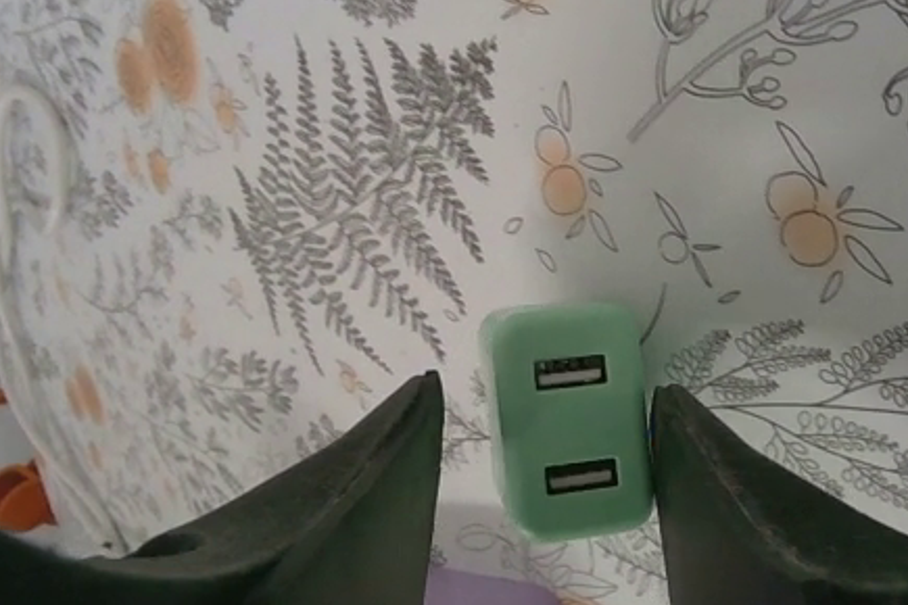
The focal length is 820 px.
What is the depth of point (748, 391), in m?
0.162
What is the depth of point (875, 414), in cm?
14.4
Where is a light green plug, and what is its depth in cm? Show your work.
Location: (562, 422)
Edges: (556, 304), (582, 537)
Apparent size = √((582 - 556)² + (537 - 304)²) = 234 px
Actual size ≈ 4.3 cm
Distance from the camera = focal length · actual size / apparent size = 820 · 4.3 / 234 = 15.1 cm
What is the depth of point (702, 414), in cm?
12.3
